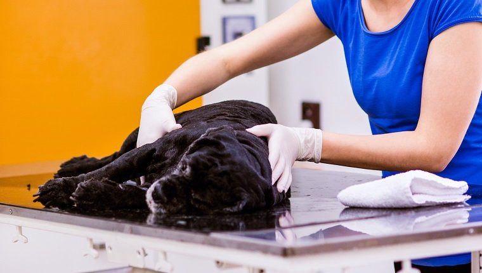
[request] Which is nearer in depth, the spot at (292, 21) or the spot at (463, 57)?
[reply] the spot at (463, 57)
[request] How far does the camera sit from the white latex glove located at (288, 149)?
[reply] 6.2 feet
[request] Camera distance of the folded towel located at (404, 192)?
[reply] 5.6 feet
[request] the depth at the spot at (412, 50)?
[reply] 6.4 feet
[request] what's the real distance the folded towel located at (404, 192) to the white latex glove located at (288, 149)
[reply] 0.9 feet
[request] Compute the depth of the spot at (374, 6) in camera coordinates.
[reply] 6.8 feet
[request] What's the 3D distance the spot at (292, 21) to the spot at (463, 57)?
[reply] 1.7 feet
